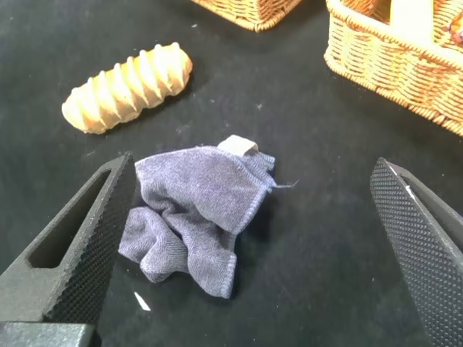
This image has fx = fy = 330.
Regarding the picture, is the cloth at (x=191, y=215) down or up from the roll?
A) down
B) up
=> A
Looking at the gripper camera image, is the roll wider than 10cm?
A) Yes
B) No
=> B
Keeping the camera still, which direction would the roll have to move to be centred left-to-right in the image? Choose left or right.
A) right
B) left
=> A
